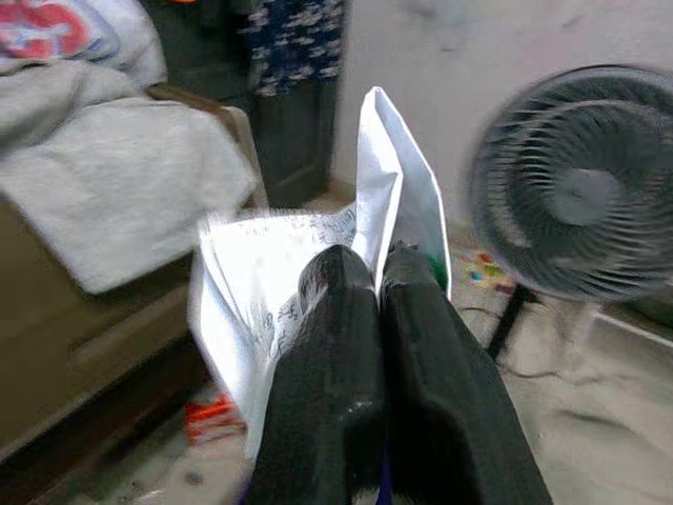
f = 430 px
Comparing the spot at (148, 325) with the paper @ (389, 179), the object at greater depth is the spot at (148, 325).
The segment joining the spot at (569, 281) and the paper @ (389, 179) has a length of 19 inches.
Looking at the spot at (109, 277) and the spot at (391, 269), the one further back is the spot at (109, 277).
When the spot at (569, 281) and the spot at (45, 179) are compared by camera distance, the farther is the spot at (569, 281).
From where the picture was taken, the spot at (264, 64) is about 40 inches away.
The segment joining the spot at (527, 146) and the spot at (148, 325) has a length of 18 inches.
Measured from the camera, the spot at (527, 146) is 19 inches away.
